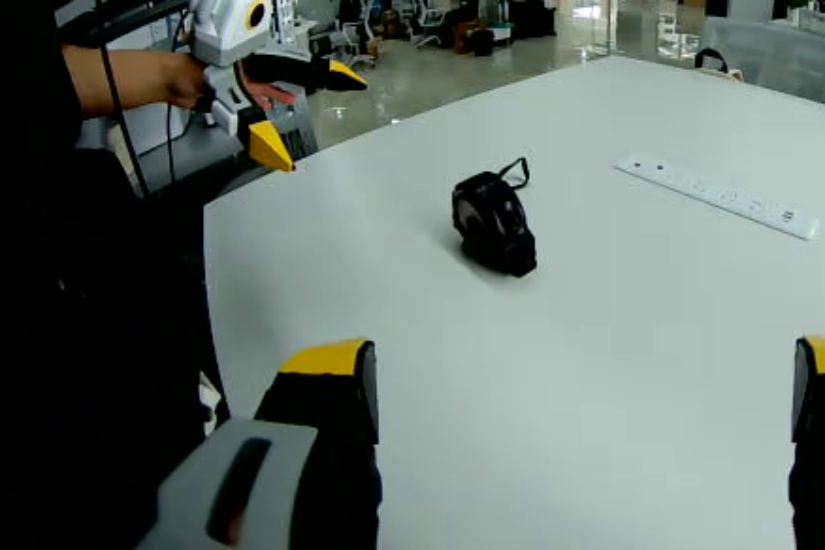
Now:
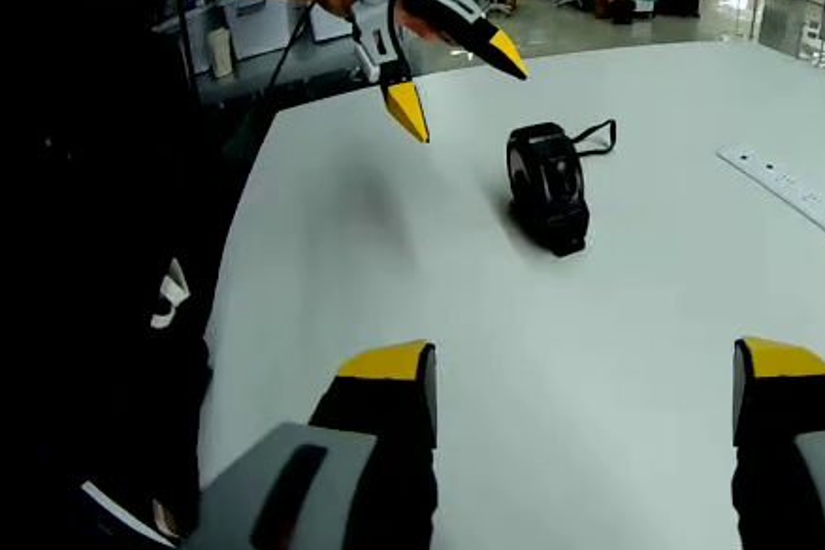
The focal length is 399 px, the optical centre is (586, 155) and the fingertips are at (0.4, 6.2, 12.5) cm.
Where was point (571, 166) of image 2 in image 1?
[515, 204]
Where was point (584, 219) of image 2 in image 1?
[531, 243]
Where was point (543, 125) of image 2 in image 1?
[480, 175]
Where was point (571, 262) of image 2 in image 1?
[528, 282]
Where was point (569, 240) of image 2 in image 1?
[524, 263]
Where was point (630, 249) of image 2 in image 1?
[569, 262]
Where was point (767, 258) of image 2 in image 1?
[678, 239]
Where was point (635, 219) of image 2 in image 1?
[563, 237]
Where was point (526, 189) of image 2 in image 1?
[480, 230]
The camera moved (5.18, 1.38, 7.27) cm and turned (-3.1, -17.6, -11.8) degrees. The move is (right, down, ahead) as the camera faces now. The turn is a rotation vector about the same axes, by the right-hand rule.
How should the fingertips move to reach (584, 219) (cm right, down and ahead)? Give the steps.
Same point in image 1: (531, 243)
Lens distortion: small
Without the rotation = (531, 243) rotated by (3.1, 17.6, 11.8) degrees = (639, 220)
Parallax in x = 639 - 584 = 55 px
Pixels from centre = 639 - 586 = 53 px
Depth = (focal length * move right - pixels from centre * move ahead) / parallax = (399 * 5.18 - 53 * 7.27) / 55 = (2066.82 - 385.31) / 55 = 1681.51 / 55 = 30.6 cm
Right of the camera = (x - centre x) * depth / focal length = (584 - 586) * 30.6 / 399 = -0.2 cm
Down from the camera = (y - centre y) * depth / focal length = (219 - 155) * 30.6 / 399 = 4.9 cm
From the fingertips = (right, down, depth) - fingertips = (-0.2, 4.9, 30.6) - (0.4, 6.2, 12.5) = (-0.6, -1.3, 18.1) cm
If I closed now, would that point be between the fingertips? no
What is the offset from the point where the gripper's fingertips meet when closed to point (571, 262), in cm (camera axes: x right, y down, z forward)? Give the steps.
Same point in image 1: (528, 282)
Lens distortion: small
Without the rotation = (528, 282) rotated by (3.1, 17.6, 11.8) degrees = (628, 256)
Parallax in x = 628 - 571 = 57 px
Pixels from centre = 628 - 586 = 42 px
Depth = (focal length * move right - pixels from centre * move ahead) / parallax = (399 * 5.18 - 42 * 7.27) / 57 = (2066.82 - 305.34) / 57 = 1761.48 / 57 = 30.9 cm
Right of the camera ~ -1.2 cm
Down from the camera ~ 8.5 cm
From the fingertips = (right, down, depth) - fingertips = (-1.2, 8.5, 30.9) - (0.4, 6.2, 12.5) = (-1.6, 2.3, 18.4) cm
If I closed now, would that point be between the fingertips? no
